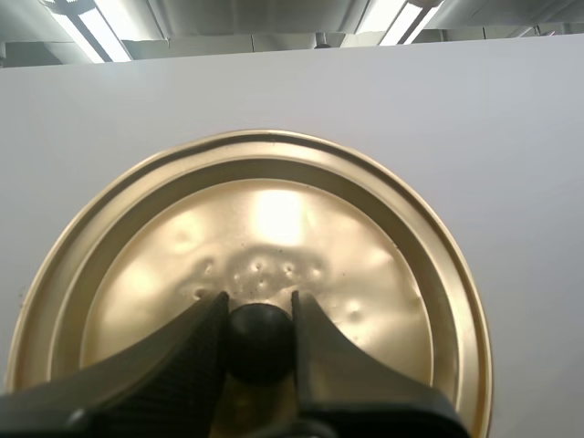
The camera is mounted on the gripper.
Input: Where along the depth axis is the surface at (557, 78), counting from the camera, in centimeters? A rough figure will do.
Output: 43 centimeters
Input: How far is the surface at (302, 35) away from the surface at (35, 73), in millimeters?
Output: 1080 millimeters
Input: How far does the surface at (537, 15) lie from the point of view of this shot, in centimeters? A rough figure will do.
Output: 132 centimeters
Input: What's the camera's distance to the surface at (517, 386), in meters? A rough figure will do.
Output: 0.42 meters
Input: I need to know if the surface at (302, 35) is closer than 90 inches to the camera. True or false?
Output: True
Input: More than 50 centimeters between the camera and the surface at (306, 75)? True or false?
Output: False
